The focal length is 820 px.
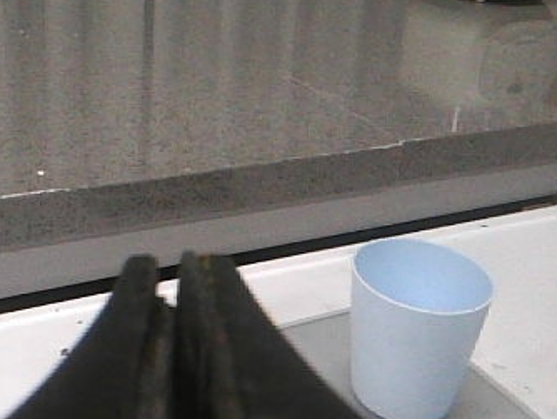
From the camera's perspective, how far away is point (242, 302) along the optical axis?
10.5 centimetres

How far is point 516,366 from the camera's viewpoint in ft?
2.000

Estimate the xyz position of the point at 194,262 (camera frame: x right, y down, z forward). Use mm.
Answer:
(-12, 8, 118)

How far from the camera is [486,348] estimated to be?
624 mm

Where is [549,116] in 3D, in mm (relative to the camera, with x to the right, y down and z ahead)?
(256, -91, 814)

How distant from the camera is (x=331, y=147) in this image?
2.267 ft

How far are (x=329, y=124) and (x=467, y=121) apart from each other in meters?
0.134

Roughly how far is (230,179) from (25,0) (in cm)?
61.3

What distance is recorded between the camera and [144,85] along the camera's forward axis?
2.620 ft

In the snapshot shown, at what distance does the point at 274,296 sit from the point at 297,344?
0.118 meters

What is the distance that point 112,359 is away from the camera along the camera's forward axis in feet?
0.290

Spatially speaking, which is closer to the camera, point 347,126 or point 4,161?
point 4,161

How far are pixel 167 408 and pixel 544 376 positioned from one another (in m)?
0.557

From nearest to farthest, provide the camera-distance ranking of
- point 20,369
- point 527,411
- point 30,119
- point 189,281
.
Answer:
point 189,281 < point 527,411 < point 20,369 < point 30,119

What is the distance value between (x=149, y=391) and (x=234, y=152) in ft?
1.908

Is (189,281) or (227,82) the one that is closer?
(189,281)

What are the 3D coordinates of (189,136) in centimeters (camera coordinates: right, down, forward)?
(-7.5, -6.2, 68.6)

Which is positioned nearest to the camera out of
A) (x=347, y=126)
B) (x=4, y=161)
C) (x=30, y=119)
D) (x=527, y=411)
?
(x=527, y=411)

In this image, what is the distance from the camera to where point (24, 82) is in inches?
30.45

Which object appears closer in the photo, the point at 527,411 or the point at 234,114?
the point at 527,411

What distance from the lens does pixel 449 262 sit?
49.0 cm

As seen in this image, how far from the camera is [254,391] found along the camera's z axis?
0.270ft

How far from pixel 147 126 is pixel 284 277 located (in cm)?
17.5
